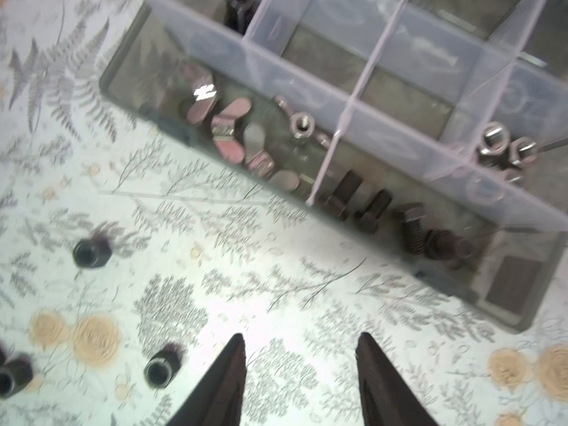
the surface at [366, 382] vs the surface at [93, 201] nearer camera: the surface at [366, 382]
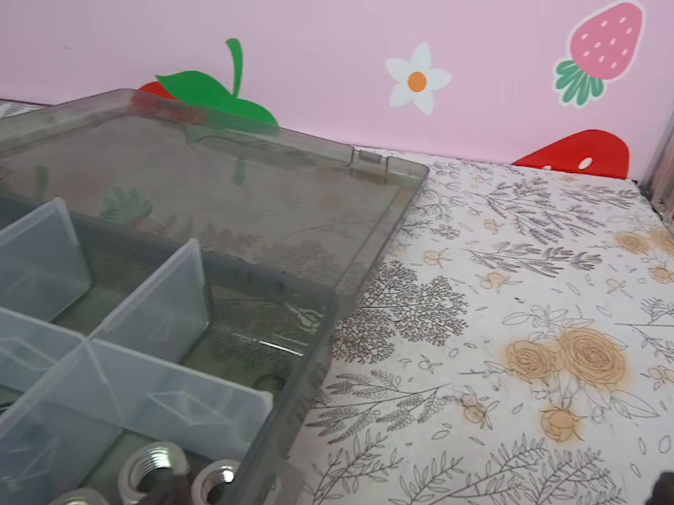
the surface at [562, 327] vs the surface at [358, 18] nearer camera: the surface at [562, 327]
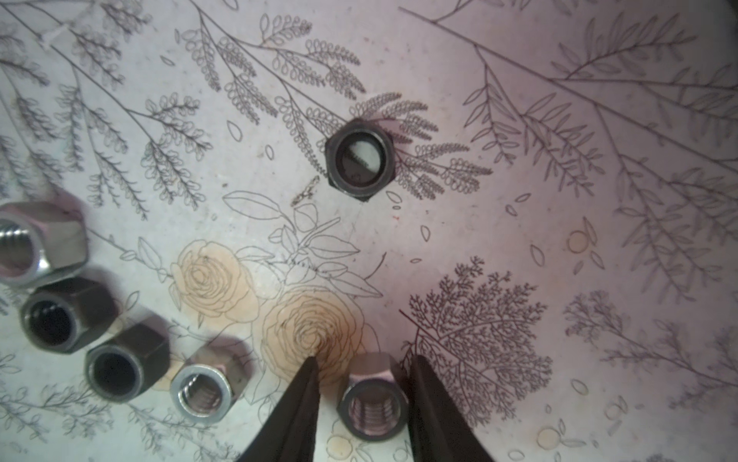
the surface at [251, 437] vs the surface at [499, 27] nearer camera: the surface at [499, 27]
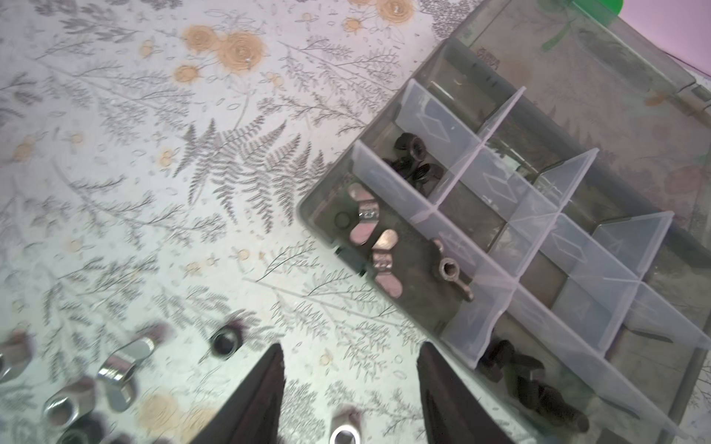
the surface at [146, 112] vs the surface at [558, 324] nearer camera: the surface at [558, 324]
